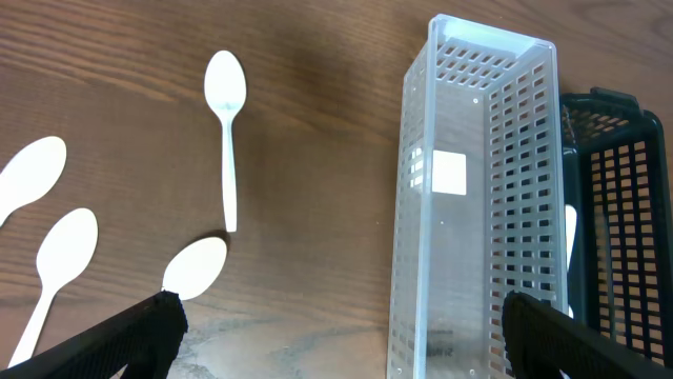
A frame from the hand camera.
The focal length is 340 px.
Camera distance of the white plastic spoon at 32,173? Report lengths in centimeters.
28.1 cm

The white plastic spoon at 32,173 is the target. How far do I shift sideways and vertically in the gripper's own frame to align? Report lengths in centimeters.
left by 25.5 cm and down by 3.9 cm

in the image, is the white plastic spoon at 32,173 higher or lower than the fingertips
higher

